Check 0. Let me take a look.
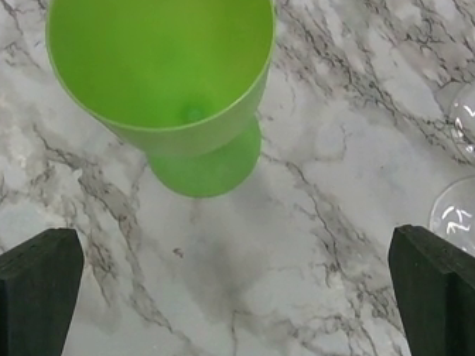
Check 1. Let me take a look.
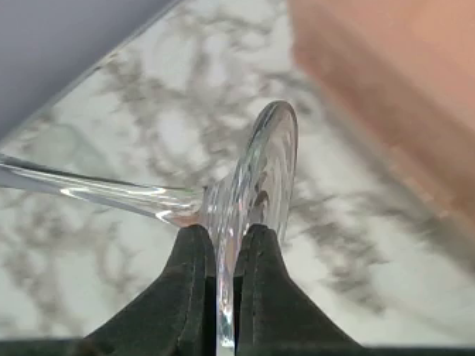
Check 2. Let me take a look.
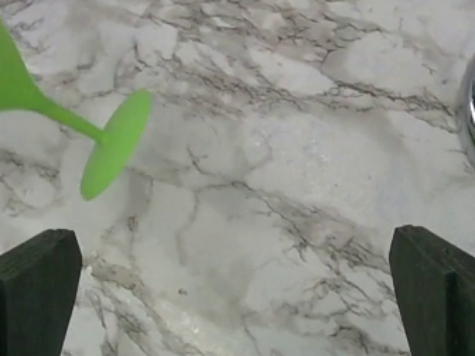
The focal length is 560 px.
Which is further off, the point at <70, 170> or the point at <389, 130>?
the point at <70, 170>
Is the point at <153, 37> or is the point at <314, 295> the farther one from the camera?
the point at <153, 37>
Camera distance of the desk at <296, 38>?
43.6 cm
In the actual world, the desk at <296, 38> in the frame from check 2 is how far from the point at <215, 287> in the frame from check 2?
20.2 cm
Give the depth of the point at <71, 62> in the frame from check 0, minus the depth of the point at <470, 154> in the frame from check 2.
-16.0 cm
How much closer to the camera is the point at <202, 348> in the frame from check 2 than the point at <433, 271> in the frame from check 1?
13.4 cm
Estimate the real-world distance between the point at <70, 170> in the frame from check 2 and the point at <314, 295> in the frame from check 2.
23.2 cm
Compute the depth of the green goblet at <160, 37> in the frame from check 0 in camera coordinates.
26.4 cm
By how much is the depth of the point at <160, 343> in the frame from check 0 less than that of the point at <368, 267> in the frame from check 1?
22.3 cm
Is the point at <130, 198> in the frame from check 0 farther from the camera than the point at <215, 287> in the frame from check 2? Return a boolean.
false
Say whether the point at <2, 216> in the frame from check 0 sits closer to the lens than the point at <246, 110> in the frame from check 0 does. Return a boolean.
false
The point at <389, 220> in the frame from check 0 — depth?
34.9 cm
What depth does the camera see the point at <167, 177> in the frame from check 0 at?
35.7 cm
